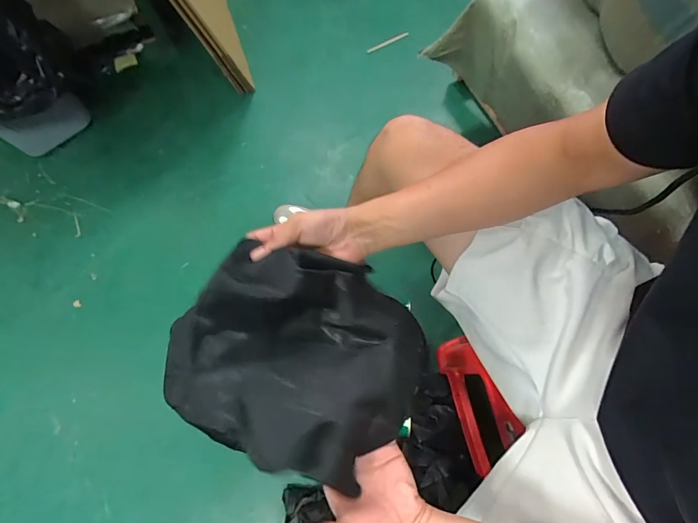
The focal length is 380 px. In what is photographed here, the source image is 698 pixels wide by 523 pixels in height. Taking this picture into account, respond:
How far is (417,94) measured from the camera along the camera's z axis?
60.48 inches

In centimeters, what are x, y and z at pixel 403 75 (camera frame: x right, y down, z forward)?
(21.1, -71.8, 145.5)

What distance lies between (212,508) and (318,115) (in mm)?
1339

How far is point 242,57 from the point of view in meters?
1.14

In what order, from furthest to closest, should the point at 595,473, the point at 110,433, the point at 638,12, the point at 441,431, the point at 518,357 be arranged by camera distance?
the point at 110,433
the point at 441,431
the point at 638,12
the point at 518,357
the point at 595,473

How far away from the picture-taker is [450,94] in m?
1.14

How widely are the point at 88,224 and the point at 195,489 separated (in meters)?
0.75

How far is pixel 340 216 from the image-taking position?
16.47 inches

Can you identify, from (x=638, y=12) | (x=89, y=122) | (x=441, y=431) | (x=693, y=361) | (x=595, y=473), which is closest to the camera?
(x=693, y=361)

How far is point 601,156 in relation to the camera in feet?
1.17

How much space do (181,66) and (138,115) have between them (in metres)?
0.23

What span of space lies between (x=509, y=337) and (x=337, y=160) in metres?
0.73

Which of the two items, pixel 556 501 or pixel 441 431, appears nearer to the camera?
pixel 556 501

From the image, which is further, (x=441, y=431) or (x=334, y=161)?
(x=334, y=161)

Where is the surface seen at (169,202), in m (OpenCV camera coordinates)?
(-0.497, -0.162, 1.045)

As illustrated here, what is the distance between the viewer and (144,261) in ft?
3.29

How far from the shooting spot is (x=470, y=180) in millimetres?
409

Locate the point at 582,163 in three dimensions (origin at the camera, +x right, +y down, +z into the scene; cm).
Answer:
(22.7, -9.6, 36.6)

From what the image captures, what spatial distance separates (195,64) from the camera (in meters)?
1.29

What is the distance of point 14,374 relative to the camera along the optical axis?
0.95 m

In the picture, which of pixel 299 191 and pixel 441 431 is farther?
pixel 299 191

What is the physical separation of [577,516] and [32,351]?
118.6 centimetres

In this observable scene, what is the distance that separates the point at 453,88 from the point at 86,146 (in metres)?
1.18
